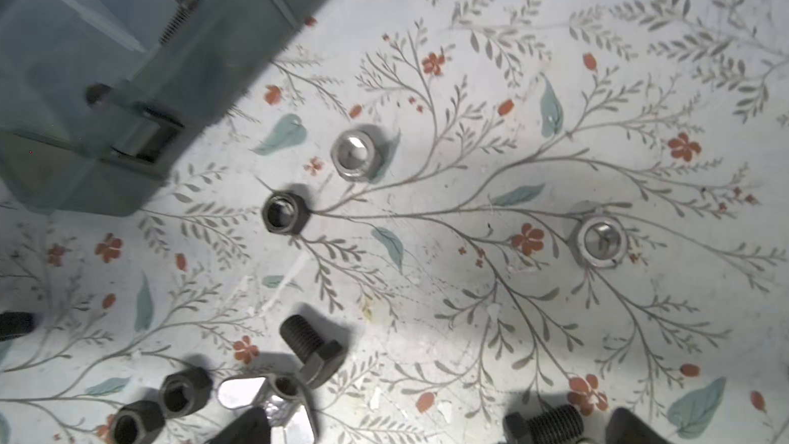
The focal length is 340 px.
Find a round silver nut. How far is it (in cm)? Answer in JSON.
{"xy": [357, 157], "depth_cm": 19.1}
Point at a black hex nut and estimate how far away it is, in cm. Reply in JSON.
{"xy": [186, 388], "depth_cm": 18.7}
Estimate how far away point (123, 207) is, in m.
0.189
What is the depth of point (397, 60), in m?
0.196
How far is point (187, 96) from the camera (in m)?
0.174
